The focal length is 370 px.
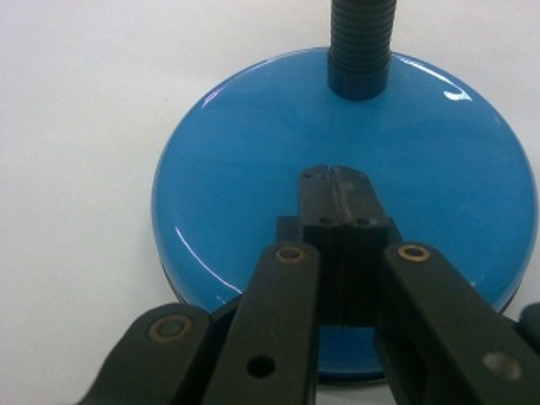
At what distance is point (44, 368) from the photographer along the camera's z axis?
0.420 ft

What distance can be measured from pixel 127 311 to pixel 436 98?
143 mm

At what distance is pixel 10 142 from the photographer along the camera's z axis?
191mm

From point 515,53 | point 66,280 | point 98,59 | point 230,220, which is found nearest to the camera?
point 230,220

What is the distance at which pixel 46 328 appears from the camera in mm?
136

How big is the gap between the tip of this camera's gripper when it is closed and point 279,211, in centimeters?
1.9

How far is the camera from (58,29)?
24.6 centimetres

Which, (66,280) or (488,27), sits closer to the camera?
(66,280)

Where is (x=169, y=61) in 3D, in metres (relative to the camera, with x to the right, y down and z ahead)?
(-0.057, -0.081, 0.215)

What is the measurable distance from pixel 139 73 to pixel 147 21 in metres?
0.053

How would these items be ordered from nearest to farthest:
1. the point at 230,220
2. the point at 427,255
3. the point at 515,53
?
the point at 427,255 < the point at 230,220 < the point at 515,53

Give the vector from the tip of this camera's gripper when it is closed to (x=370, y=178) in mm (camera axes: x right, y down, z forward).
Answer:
(16, -15, 14)

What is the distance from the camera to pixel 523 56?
18.8cm

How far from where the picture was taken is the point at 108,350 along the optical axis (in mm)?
129

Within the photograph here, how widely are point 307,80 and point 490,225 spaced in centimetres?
9.2

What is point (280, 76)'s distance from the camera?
159 millimetres

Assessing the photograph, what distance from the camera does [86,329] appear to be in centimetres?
13.4

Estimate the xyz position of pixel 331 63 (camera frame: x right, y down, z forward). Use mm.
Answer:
(25, -55, 144)

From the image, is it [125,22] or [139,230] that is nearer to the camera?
[139,230]

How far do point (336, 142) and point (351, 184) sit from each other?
4.3 cm

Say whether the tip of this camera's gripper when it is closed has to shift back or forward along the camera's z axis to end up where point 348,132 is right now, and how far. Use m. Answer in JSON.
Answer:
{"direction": "forward", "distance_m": 0.027}

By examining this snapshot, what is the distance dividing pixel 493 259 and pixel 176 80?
0.177 m

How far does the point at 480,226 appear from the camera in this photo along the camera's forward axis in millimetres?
111

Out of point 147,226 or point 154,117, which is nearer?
point 147,226

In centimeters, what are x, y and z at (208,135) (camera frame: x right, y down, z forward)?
(-2.3, -2.6, 14.5)

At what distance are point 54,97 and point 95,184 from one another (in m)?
0.073

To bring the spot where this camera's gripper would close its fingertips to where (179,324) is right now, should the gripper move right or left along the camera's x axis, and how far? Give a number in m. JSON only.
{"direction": "left", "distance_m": 0.033}
